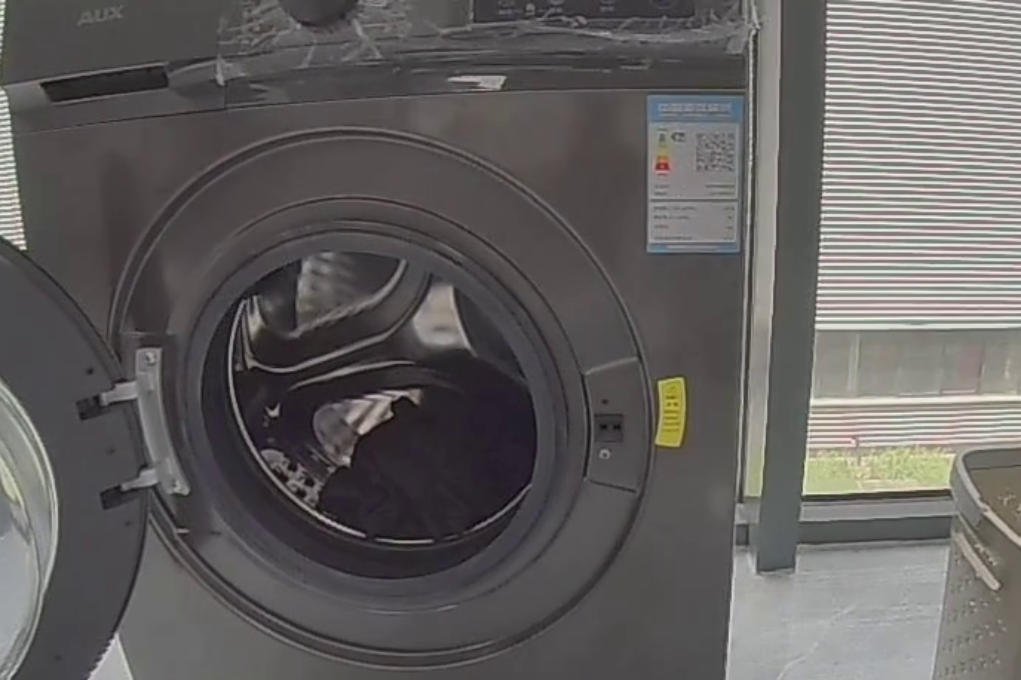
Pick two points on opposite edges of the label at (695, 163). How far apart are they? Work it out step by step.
Real size ≈ 10.7 cm
Opposite edges: (694, 252), (696, 96)
Size in pixels = √((696 − 694)² + (252 − 96)²) = 156 px
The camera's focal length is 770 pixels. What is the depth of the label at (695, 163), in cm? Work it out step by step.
Depth = focal length × real size / size in pixels = 770 × 10.7 / 156 = 52.8 cm
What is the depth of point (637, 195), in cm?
52.5
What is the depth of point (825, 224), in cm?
115.4
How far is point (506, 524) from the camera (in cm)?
64.3
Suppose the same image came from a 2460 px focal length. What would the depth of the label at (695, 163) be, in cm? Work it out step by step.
Depth = focal length × real size / size in pixels = 2460 × 10.7 / 156 = 168.7 cm
